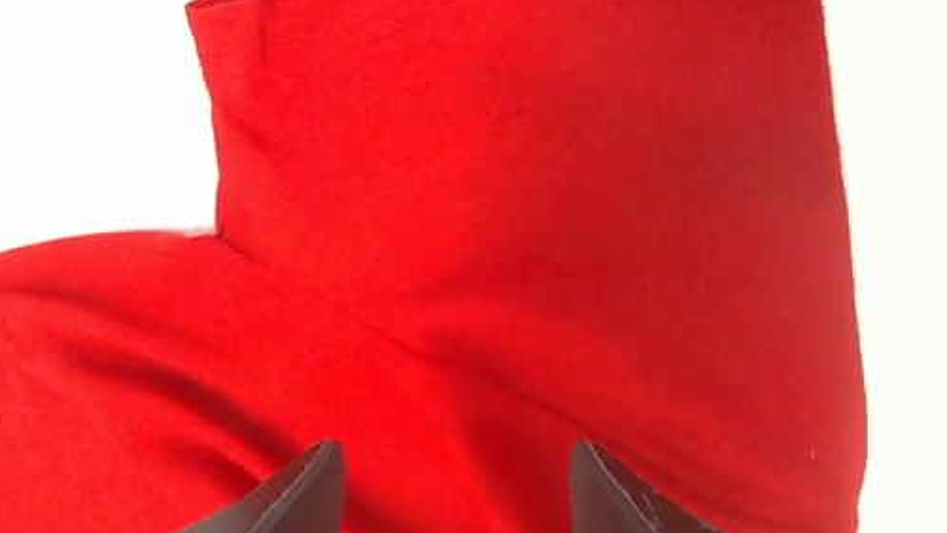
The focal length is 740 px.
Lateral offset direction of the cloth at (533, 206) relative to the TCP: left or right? right
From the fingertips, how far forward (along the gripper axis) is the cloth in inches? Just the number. 3.1
